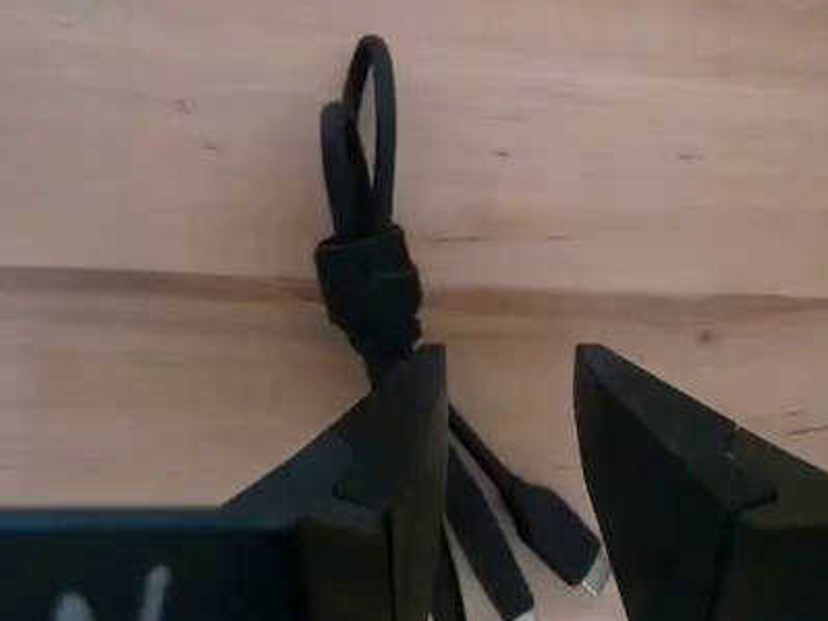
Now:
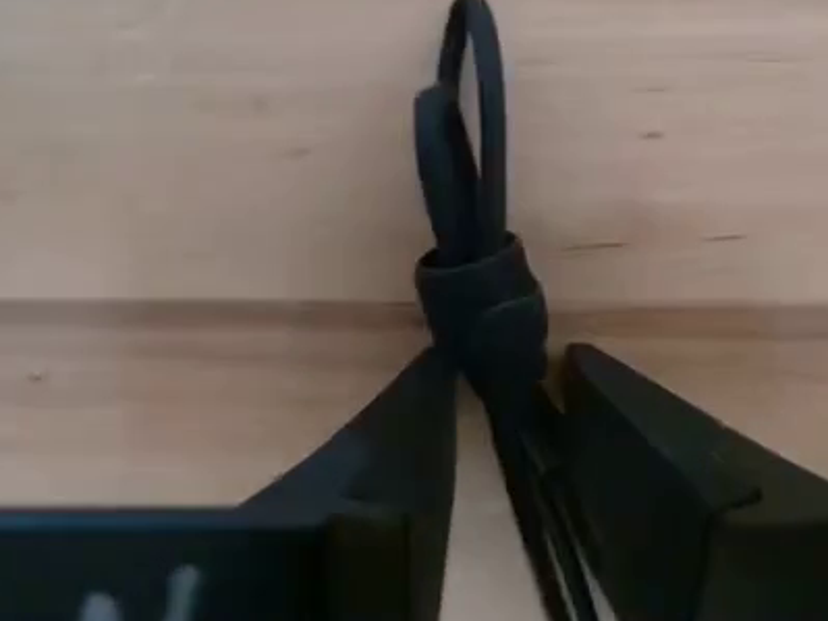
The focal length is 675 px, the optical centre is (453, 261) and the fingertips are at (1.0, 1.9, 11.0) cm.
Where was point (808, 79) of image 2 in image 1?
[619, 114]
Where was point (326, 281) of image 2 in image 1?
[223, 257]
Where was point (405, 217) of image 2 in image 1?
[303, 206]
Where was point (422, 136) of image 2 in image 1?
[326, 141]
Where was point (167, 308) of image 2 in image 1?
[72, 276]
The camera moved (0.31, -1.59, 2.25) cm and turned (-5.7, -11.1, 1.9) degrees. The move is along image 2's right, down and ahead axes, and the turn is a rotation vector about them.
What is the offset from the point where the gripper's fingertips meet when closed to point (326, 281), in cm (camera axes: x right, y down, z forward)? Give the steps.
Same point in image 1: (223, 257)
Lens distortion: small
Corrected for the turn = (223, 257) rotated by (5.7, 11.1, -1.9) degrees = (360, 196)
Disparity in y = 196 − 281 = -85 px
Pixels from centre = 196 − 261 = -65 px
Depth = (focal length × move down − pixels from centre × move ahead) / disparity = (675 × (-1.59) − (-65) × 2.25) / (-85) = (-1073.25 − (-146.25)) / (-85) = -927 / (-85) = 10.9 cm
Right of the camera = (x − centre x) × depth / focal length = (326 − 453) × 10.9 / 675 = -2.1 cm
Down from the camera = (y − centre y) × depth / focal length = (281 − 261) × 10.9 / 675 = 0.3 cm
From the fingertips = (right, down, depth) − fingertips = (-2.1, 0.3, 10.9) − (1.0, 1.9, 11.0) = (-3.1, -1.6, -0.1) cm
If I closed now, would that point be between the fingertips? maybe
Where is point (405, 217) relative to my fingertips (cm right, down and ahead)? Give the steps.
Same point in image 1: (303, 206)
Lens distortion: small
Corrected for the turn = (303, 206) rotated by (5.7, 11.1, -1.9) degrees = (432, 142)
Disparity in y = 142 − 217 = -75 px
Pixels from centre = 142 − 261 = -119 px
Depth = (focal length × move down − pixels from centre × move ahead) / disparity = (675 × (-1.59) − (-119) × 2.25) / (-75) = (-1073.25 − (-267.75)) / (-75) = -805.5 / (-75) = 10.7 cm
Right of the camera = (x − centre x) × depth / focal length = (405 − 453) × 10.7 / 675 = -0.8 cm
Down from the camera = (y − centre y) × depth / focal length = (217 − 261) × 10.7 / 675 = -0.7 cm
From the fingertips = (right, down, depth) − fingertips = (-0.8, -0.7, 10.7) − (1.0, 1.9, 11.0) = (-1.8, -2.6, -0.3) cm
If I closed now, would that point be between the fingertips? no
